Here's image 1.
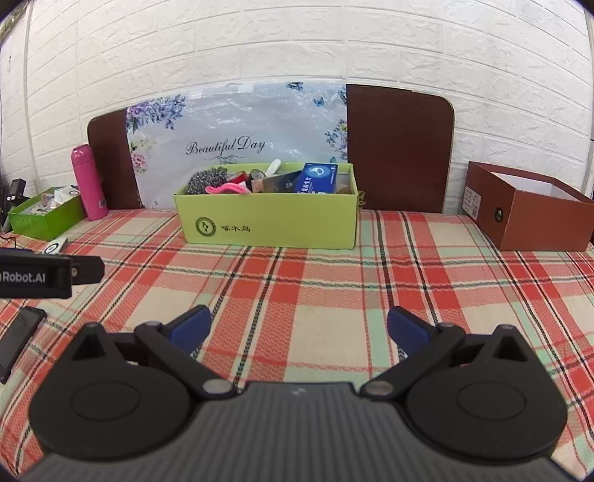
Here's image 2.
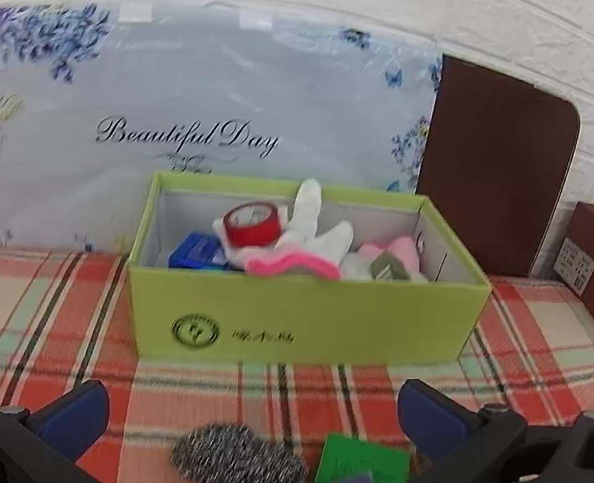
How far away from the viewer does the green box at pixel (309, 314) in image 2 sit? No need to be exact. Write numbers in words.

thirteen inches

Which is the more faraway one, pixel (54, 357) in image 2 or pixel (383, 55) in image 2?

pixel (383, 55) in image 2

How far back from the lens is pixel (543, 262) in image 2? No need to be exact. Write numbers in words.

twenty-three inches

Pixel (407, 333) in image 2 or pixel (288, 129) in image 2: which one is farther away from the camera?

pixel (288, 129) in image 2

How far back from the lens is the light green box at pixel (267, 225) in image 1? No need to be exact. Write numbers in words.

sixteen inches

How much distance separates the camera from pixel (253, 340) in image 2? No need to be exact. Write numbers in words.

thirteen inches

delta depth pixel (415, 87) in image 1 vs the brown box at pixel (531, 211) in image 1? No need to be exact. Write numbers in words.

four inches

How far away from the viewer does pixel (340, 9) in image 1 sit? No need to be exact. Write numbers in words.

fifteen inches

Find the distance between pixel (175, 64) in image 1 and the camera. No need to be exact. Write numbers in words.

eighteen inches

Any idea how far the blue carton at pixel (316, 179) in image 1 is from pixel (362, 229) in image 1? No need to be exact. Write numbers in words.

five inches

